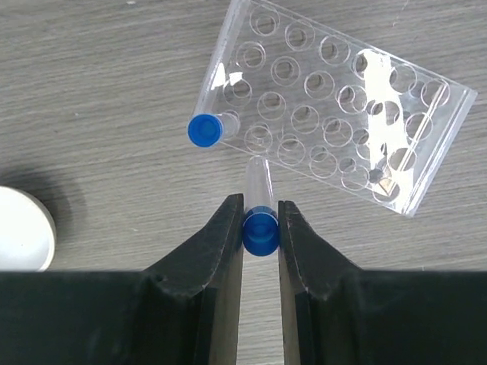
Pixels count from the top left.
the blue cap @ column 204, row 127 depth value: 15.7 cm
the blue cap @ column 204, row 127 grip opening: 1.4 cm
